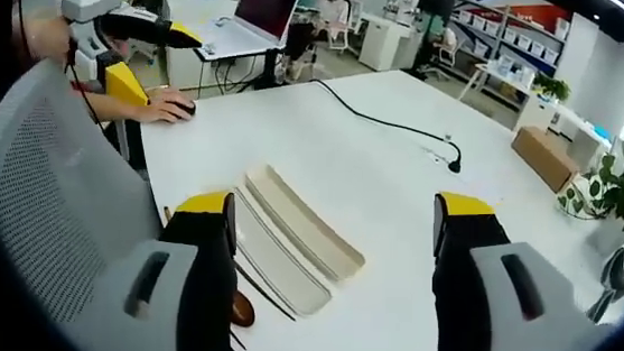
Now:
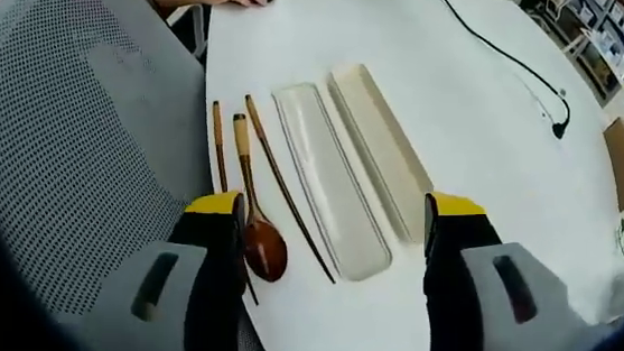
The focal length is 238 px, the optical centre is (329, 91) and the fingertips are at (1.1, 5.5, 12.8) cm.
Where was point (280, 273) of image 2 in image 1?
[252, 319]
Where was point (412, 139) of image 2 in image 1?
[318, 211]
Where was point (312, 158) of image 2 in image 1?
[244, 237]
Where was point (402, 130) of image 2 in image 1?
[307, 205]
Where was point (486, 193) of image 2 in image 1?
[395, 237]
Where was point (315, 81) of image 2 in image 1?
[234, 180]
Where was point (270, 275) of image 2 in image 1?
[245, 321]
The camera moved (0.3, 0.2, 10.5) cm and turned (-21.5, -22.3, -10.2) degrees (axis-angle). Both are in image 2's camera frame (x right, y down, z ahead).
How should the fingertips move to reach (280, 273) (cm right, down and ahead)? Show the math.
Same point in image 1: (252, 319)
Lens distortion: too large to triangulate
Estimated depth: about 15.7 cm
Right of the camera: about -4.2 cm
Down from the camera: about 15.7 cm
From the fingertips = (right, down, depth) - fingertips = (-4.2, 15.7, 15.7) - (1.1, 5.5, 12.8) = (-5.3, 10.2, 2.9) cm
Between the fingers? no
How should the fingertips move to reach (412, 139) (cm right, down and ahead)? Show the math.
Same point in image 1: (318, 211)
Lens distortion: too large to triangulate
Estimated depth: about 28.3 cm
Right of the camera: about 10.6 cm
Down from the camera: about 6.1 cm
From the fingertips = (right, down, depth) - fingertips = (10.6, 6.1, 28.3) - (1.1, 5.5, 12.8) = (9.5, 0.6, 15.5) cm
Between the fingers? no
